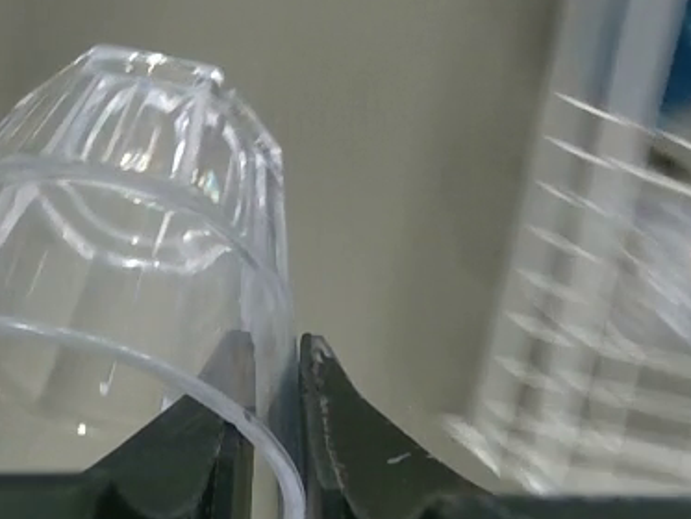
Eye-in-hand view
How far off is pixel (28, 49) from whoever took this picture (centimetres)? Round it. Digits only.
37
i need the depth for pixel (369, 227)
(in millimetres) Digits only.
447
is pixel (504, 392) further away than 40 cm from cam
yes
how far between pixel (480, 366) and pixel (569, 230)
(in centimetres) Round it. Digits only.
11
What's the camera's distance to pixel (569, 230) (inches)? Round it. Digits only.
19
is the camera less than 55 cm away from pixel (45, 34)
yes
